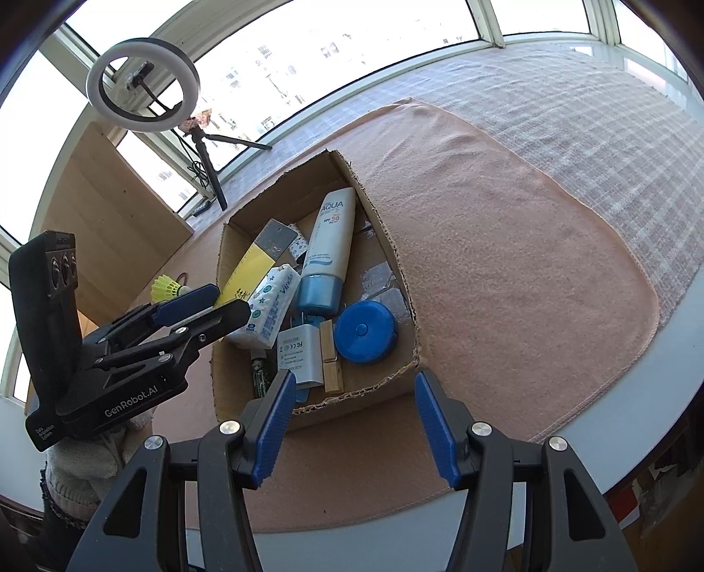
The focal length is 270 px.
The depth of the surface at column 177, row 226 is 513 mm.
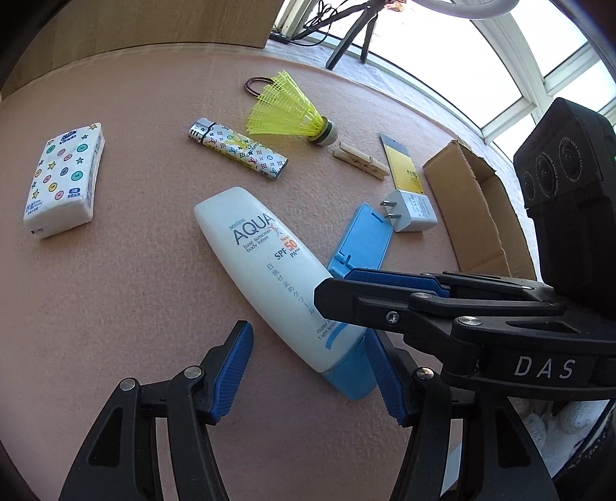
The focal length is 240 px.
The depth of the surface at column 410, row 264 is 201 mm.
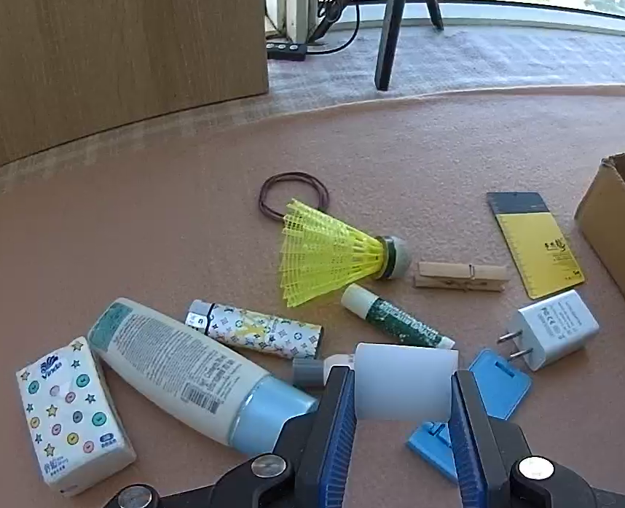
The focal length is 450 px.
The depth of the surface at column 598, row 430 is 209 mm.
